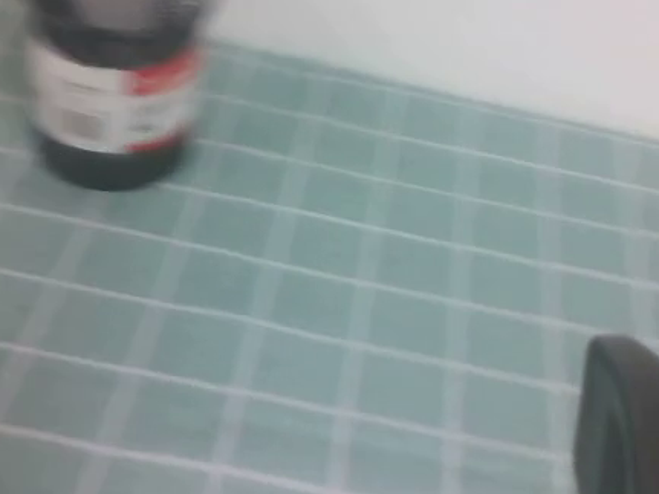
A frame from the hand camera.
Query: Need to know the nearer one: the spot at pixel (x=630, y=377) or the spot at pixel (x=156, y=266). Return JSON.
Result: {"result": "spot at pixel (x=630, y=377)"}
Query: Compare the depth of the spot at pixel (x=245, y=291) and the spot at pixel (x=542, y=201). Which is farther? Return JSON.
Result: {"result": "spot at pixel (x=542, y=201)"}
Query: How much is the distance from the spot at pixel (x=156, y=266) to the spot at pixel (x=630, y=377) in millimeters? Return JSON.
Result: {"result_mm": 367}
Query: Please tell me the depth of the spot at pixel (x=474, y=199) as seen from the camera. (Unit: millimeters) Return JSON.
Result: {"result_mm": 528}
